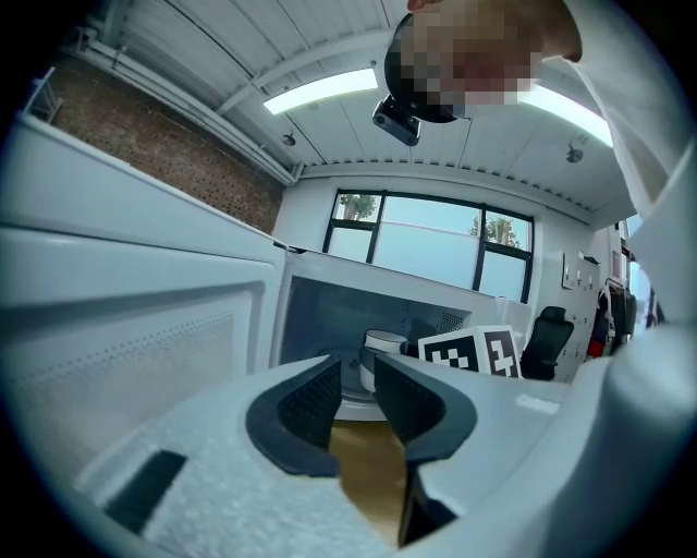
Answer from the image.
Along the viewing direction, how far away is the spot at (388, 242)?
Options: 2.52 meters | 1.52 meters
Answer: 2.52 meters
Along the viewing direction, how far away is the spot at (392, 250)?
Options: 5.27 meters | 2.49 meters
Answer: 2.49 meters
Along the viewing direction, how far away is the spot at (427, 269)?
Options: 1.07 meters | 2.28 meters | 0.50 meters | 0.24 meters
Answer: 2.28 meters
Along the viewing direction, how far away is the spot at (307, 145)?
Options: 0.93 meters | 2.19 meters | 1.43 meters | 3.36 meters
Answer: 2.19 meters
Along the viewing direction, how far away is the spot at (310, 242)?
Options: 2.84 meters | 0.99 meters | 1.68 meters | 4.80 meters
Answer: 2.84 meters
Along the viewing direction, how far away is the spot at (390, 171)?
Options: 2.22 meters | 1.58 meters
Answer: 2.22 meters
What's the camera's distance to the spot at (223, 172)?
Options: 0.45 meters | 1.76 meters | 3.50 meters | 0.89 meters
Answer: 1.76 meters
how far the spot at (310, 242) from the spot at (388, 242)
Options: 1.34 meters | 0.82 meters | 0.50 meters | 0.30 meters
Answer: 1.34 meters
